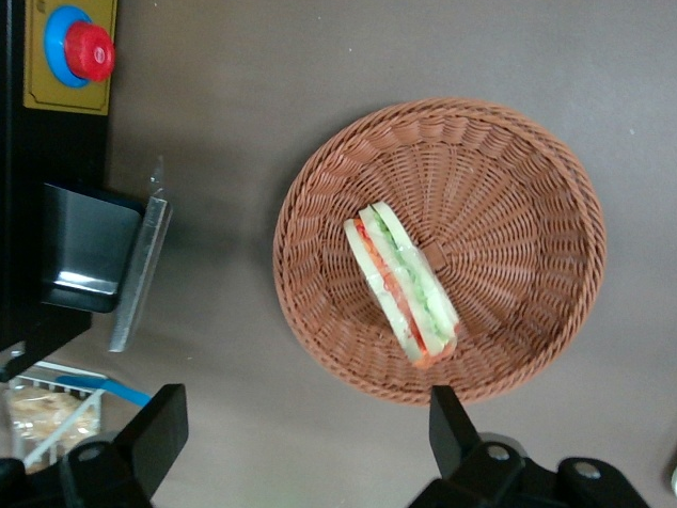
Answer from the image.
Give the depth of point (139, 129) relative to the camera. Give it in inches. Maybe 16.3 inches.
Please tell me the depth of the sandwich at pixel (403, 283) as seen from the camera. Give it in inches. Approximately 13.5 inches.
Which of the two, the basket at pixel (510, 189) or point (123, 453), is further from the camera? The basket at pixel (510, 189), by depth.
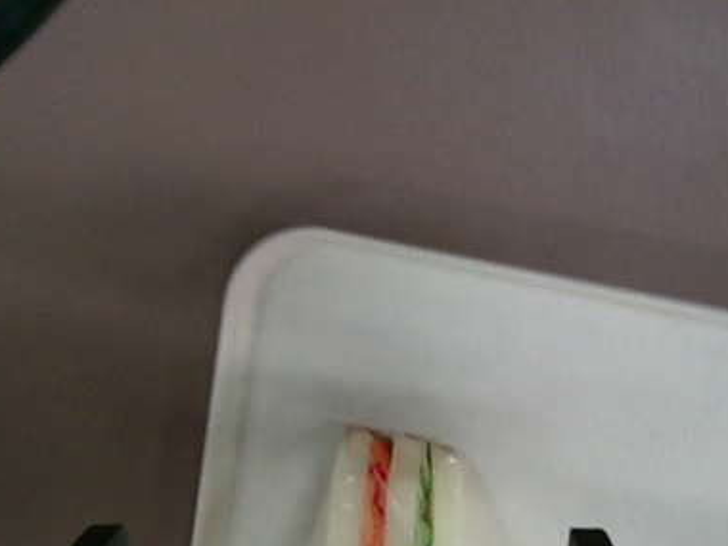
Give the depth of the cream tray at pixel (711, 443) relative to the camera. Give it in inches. Maybe 10.8 inches.
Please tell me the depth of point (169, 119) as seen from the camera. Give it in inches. Approximately 11.3 inches.
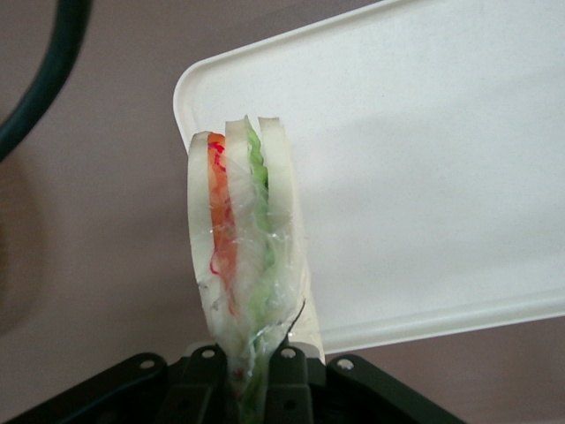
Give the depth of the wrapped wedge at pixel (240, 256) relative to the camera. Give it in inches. Maybe 5.1 inches.
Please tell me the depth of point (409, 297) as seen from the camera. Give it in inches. Approximately 11.8 inches.
